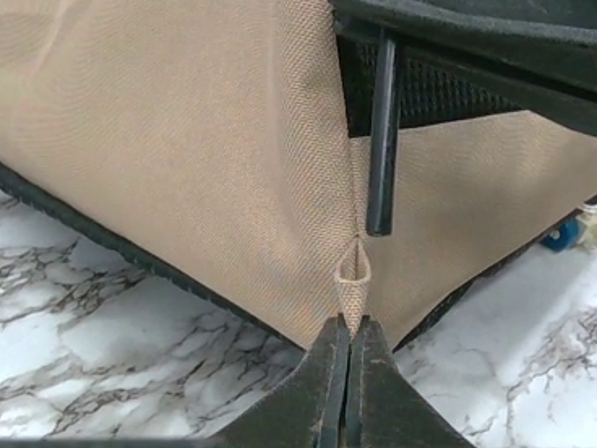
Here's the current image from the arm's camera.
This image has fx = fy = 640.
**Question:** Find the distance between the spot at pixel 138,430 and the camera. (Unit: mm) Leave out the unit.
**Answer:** 310

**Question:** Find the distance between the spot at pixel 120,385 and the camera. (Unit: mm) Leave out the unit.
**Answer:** 329

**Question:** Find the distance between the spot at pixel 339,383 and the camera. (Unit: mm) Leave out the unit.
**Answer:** 104

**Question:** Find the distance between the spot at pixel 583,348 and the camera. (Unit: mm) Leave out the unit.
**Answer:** 397

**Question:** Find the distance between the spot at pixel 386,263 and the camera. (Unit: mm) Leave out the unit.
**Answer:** 162

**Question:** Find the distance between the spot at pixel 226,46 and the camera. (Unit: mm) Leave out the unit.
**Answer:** 174

